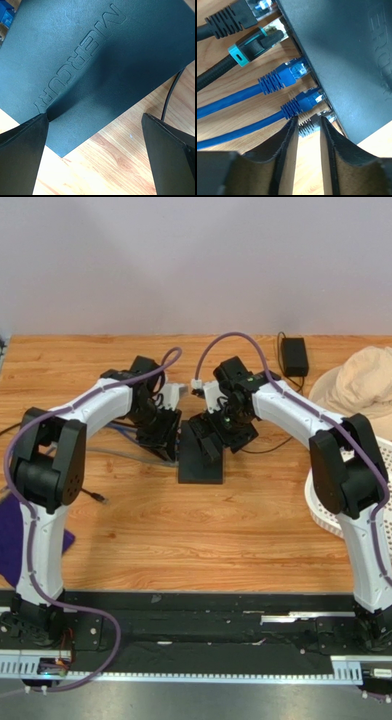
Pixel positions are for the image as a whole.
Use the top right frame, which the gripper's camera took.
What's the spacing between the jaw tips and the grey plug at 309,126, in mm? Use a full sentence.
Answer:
The distance separating the grey plug at 309,126 from the fingertips is 5 mm.
